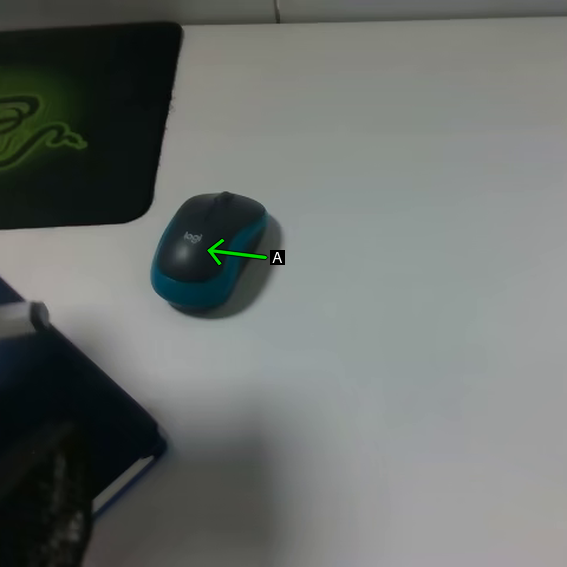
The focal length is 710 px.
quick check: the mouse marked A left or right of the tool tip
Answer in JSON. {"estimate": "left"}
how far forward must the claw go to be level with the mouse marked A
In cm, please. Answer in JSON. {"estimate_cm": 30.8}
